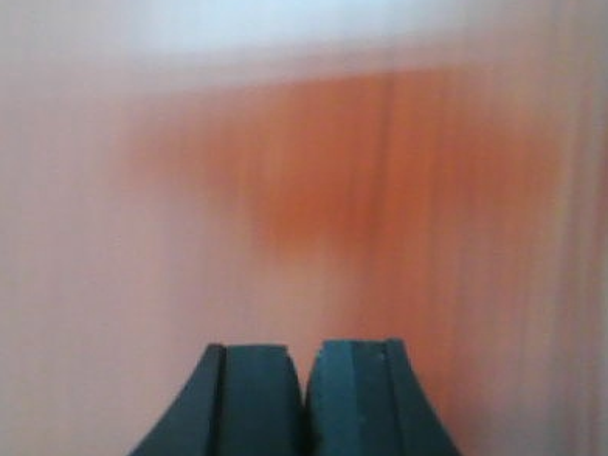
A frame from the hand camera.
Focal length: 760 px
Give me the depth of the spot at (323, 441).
8.7 centimeters
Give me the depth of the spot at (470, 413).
19.2 centimeters
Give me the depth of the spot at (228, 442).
8.8 centimeters
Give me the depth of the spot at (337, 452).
8.5 centimeters
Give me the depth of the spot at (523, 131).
18.1 centimeters
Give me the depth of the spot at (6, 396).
19.8 centimeters
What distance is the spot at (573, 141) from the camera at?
18.1 centimeters
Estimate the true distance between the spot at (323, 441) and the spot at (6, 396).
13.7 centimeters
